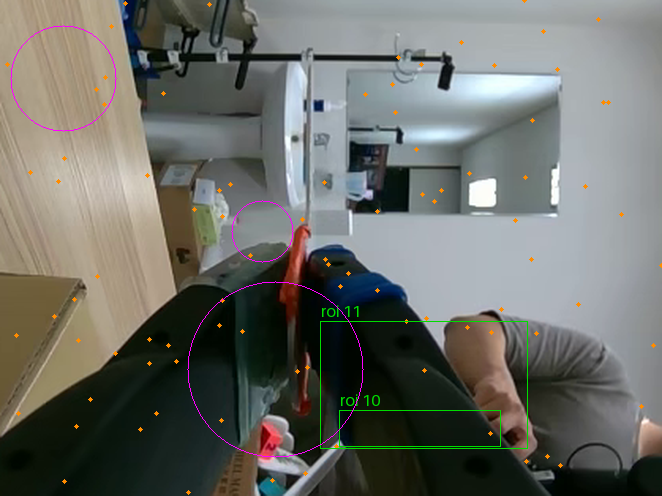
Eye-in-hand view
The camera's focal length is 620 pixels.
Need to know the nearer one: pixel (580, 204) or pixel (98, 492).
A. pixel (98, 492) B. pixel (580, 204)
A
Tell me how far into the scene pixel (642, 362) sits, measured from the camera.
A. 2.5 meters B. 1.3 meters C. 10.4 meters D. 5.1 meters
A
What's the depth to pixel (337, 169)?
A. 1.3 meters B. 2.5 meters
B
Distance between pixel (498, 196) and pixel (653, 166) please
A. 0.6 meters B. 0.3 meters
A
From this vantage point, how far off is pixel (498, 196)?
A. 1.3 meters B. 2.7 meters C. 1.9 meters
B
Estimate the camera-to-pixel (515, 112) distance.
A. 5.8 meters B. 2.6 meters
B
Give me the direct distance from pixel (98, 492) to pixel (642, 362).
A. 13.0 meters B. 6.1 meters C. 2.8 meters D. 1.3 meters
C
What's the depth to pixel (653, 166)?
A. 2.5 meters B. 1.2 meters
A
